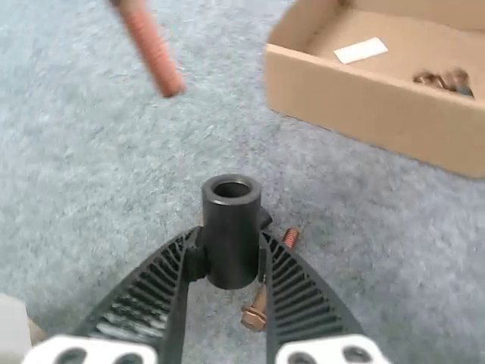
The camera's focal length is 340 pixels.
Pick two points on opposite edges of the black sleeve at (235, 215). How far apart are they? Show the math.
Physical span ~ 4.2 cm
Edge pixels: (230, 288), (238, 174)
Span in the image = sqrt((238 - 230)**2 + (288 - 174)**2) = 114 px
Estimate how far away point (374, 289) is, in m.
0.229
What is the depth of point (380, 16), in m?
0.380
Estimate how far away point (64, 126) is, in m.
0.339
